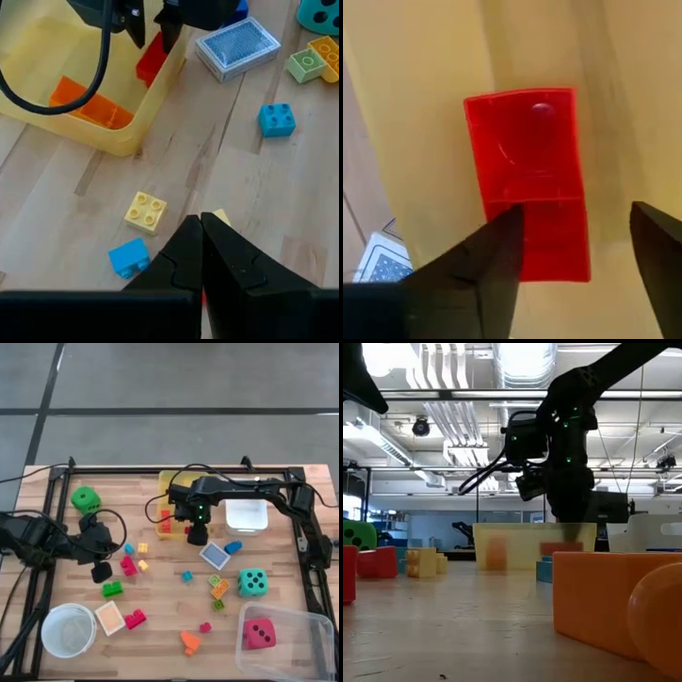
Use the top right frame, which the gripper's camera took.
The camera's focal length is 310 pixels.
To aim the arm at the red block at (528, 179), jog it 2 cm to the left and 2 cm up.
